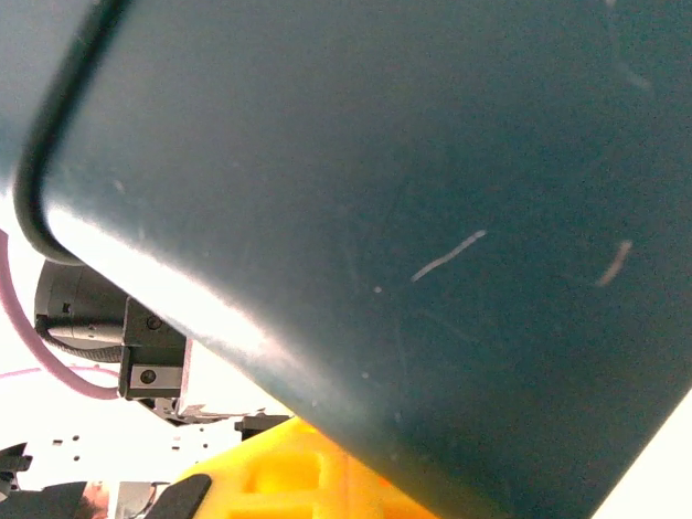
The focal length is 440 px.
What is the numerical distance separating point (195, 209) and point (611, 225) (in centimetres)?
5.4

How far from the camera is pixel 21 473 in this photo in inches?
14.82

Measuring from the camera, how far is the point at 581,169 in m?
0.049

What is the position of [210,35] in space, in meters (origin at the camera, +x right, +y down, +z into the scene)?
(-0.019, -0.031, 0.061)

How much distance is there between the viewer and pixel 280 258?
62mm

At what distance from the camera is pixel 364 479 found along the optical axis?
0.062 m

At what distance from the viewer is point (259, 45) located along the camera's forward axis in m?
0.059

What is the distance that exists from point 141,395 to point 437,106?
17.1 cm

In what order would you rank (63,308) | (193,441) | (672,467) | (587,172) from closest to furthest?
(587,172), (672,467), (63,308), (193,441)

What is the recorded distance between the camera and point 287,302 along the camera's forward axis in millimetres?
62

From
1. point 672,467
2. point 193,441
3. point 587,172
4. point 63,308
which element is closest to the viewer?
point 587,172

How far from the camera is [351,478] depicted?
62 mm

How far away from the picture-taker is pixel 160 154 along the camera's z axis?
6.4cm

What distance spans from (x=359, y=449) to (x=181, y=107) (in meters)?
0.056

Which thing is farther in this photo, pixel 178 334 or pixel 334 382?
pixel 178 334

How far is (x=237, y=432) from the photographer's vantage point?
0.473 meters

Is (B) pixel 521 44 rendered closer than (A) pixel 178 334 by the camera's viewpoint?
Yes

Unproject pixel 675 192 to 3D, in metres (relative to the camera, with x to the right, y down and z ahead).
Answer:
(0.036, -0.007, 0.047)

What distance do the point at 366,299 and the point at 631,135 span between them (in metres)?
0.036

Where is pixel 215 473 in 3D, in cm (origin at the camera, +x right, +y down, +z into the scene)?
(-2.0, 3.2, 6.5)

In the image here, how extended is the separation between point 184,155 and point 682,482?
0.581ft

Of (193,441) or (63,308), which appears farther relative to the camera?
(193,441)
